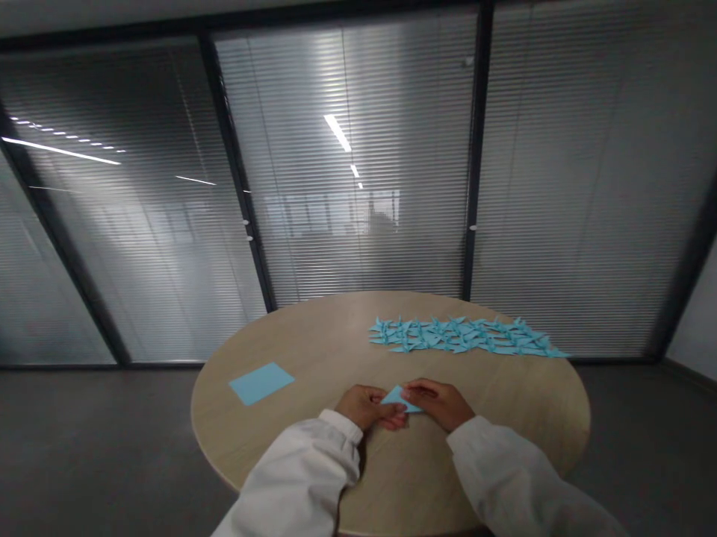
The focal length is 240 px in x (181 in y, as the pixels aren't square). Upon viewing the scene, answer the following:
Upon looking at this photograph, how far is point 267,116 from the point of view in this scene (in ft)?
8.733

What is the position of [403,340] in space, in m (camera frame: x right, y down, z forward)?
(0.116, 0.249, 0.617)

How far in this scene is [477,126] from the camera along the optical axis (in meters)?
1.000

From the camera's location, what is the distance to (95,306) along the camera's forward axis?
1549 mm

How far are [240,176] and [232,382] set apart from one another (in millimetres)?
1183

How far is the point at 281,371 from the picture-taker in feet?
1.709

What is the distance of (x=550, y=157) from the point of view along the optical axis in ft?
3.601

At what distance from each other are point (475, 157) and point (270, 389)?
1330mm

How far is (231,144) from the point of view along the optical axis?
1117 millimetres

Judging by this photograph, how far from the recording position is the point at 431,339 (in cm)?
61.0

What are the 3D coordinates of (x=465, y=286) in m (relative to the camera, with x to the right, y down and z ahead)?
(0.587, 0.128, 1.301)

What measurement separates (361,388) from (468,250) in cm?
110.0

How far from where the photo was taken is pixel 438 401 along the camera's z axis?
34.9 centimetres

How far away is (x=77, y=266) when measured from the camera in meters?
1.482

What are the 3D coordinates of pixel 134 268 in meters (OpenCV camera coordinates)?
(-1.419, 0.002, 1.529)
